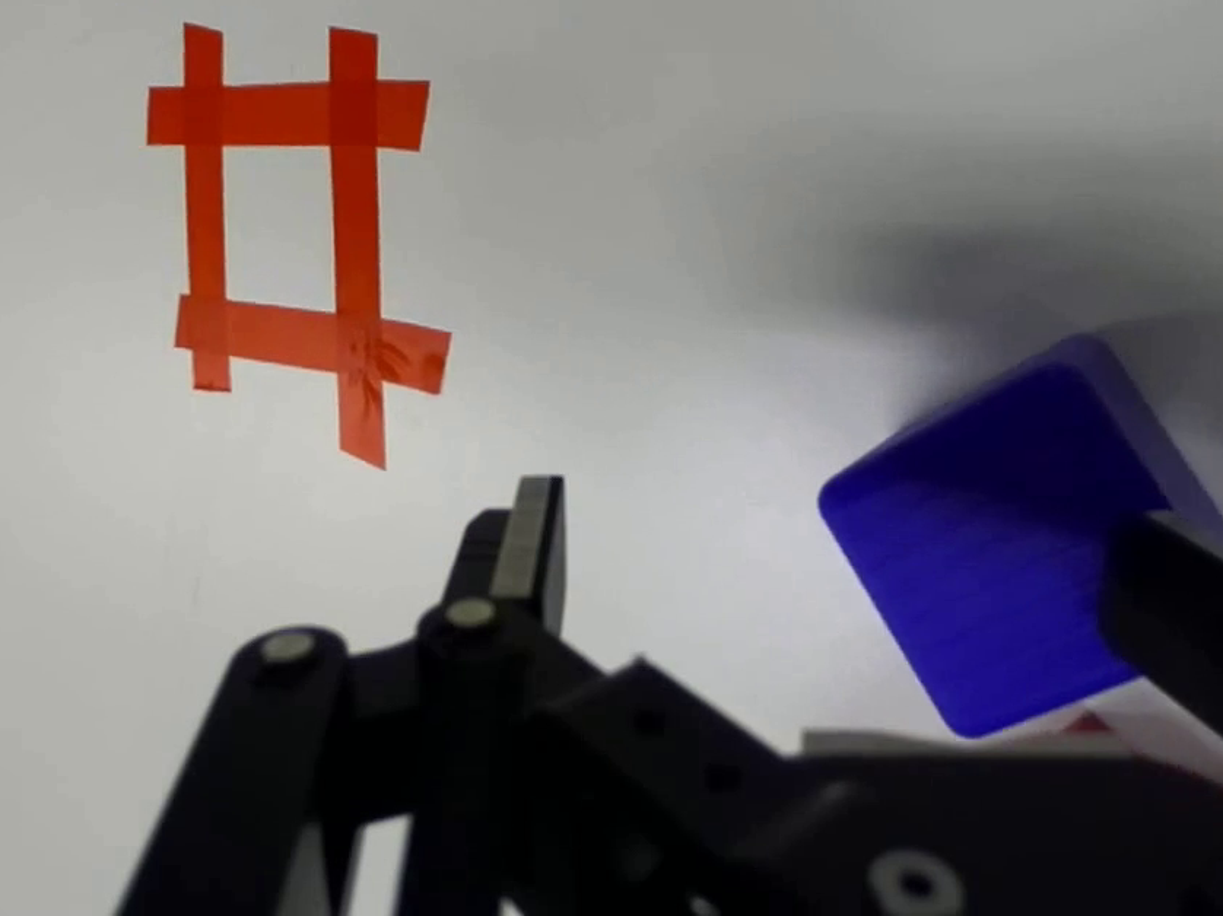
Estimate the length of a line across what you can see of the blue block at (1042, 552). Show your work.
Real size ~ 5.0 cm
Edge pixels: (954, 403), (1121, 683)
Size in the image = sqrt((1121 - 954)**2 + (683 - 403)**2) = 326 px
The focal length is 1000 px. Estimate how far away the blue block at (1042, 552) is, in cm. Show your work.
Distance = focal length * real size / size in the image = 1000 * 5.0 / 326 = 15.3 cm
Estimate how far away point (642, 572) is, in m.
0.256
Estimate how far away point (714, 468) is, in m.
0.242
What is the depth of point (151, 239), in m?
0.336
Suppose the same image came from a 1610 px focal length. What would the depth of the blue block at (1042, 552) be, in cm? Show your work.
Distance = focal length * real size / size in the image = 1610 * 5.0 / 326 = 24.7 cm
